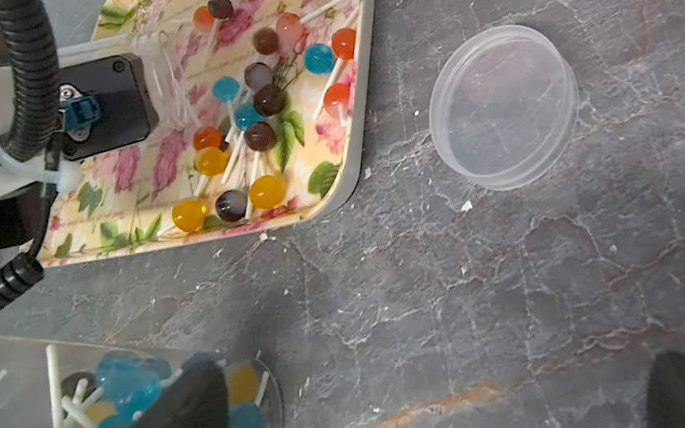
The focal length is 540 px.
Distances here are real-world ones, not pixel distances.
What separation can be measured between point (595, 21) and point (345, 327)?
5.61 inches

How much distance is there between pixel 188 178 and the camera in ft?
1.057

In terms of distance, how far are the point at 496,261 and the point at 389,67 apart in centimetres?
9.9

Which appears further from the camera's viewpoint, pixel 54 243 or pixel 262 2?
pixel 54 243

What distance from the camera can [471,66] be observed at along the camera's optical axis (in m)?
0.200

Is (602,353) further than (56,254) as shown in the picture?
No

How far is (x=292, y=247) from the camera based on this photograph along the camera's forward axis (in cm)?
25.6

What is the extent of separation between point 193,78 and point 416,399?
0.775 feet

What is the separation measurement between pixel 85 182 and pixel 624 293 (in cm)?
36.9

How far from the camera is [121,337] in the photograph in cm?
33.3

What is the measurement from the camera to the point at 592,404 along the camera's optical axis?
0.505ft

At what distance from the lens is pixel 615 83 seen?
0.165 meters

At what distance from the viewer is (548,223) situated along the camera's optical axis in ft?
0.566

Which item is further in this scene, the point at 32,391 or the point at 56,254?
the point at 56,254

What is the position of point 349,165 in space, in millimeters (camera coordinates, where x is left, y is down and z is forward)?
(-4, -19, 222)

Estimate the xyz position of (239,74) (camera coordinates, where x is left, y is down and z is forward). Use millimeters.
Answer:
(57, -75, 312)

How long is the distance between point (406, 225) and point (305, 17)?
0.442 feet

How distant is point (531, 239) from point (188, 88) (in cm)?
24.7

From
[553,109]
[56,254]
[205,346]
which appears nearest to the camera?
[553,109]

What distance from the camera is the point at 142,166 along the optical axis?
1.185 ft

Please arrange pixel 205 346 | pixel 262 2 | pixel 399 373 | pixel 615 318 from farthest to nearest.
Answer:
pixel 262 2, pixel 205 346, pixel 399 373, pixel 615 318

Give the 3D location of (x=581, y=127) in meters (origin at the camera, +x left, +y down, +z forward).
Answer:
(-0.080, -0.026, 0.170)

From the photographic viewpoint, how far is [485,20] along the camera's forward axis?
20.8 centimetres
